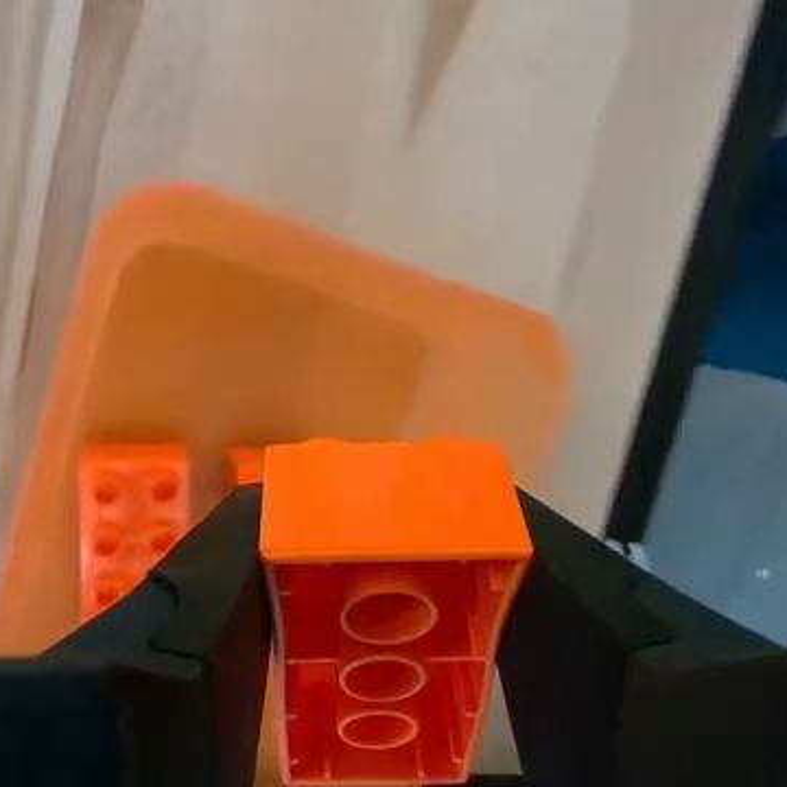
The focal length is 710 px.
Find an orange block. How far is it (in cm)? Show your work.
Pixel: (392, 527)
Opposite edges: (274, 611), (506, 611)
Span in the image = 506 - 274 = 232 px
Actual span ≈ 2.8 cm
Distance from the camera = focal length * actual span / span in the image = 710 * 2.8 / 232 = 8.6 cm
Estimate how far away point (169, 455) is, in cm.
22.3
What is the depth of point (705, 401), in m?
1.377
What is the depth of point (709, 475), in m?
1.419
